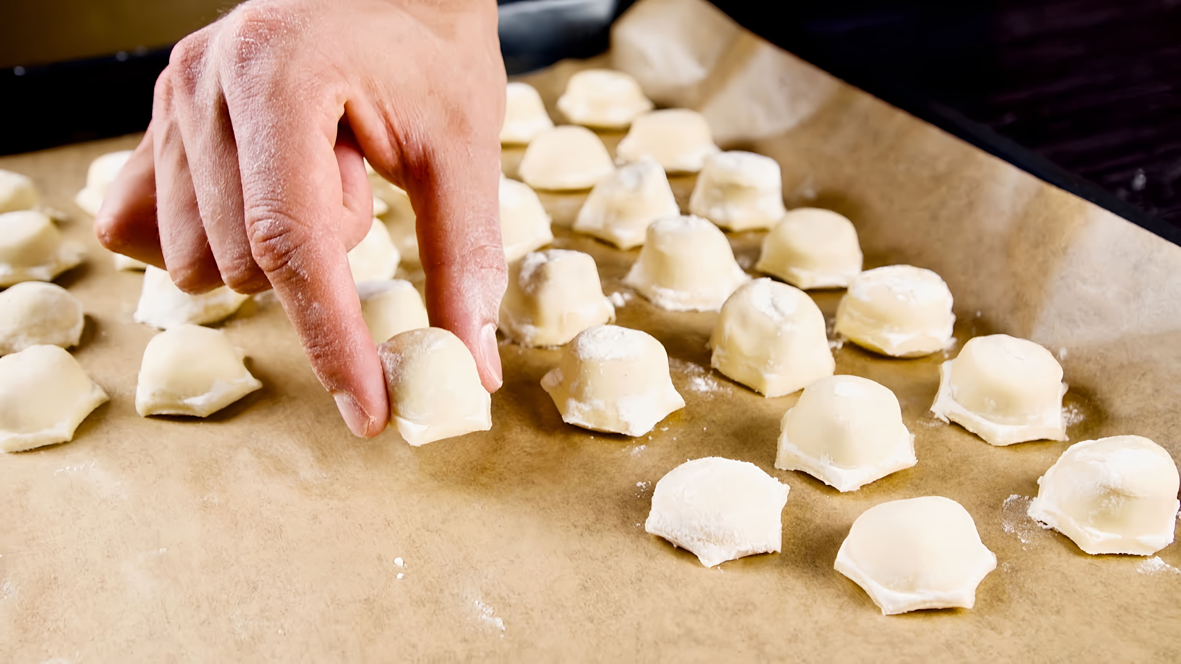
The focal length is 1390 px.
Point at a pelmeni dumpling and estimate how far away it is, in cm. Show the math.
Pixel: (915, 555)
Edge pixels: (837, 551), (996, 559)
Apparent size = sqrt((996 - 837)^2 + (559 - 551)^2) = 159 px
Actual size: about 3.6 cm
Distance = focal length * actual size / apparent size = 1390 * 3.6 / 159 = 31.5 cm
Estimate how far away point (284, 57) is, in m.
0.319
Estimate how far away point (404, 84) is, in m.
0.343
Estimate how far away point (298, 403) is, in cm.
38.1
